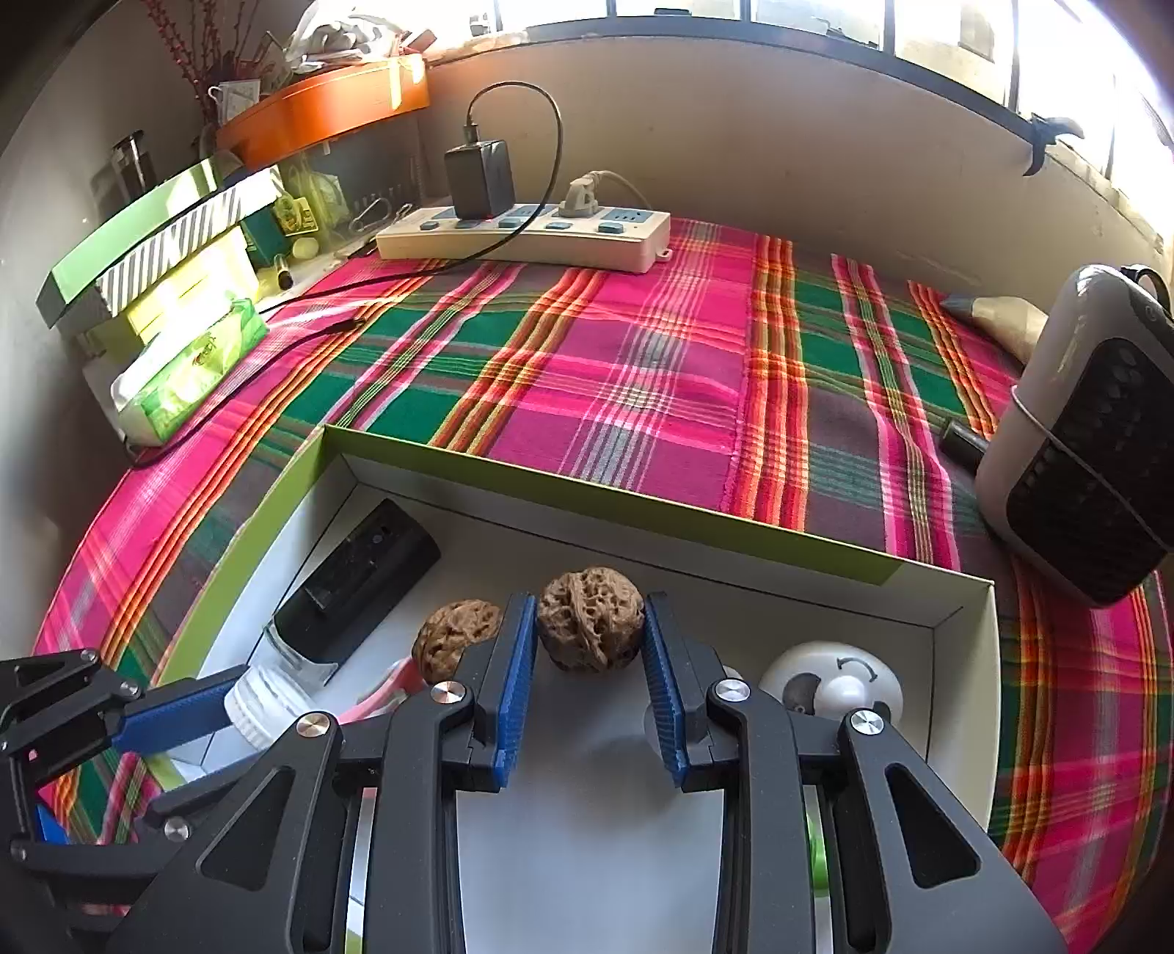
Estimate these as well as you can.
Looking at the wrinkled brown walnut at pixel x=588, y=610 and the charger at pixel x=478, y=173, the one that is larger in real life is the charger.
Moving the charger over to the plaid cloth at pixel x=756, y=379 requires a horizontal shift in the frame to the right.
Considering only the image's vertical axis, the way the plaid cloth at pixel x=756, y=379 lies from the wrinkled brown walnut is up.
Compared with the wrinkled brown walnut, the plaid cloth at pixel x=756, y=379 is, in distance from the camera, farther.
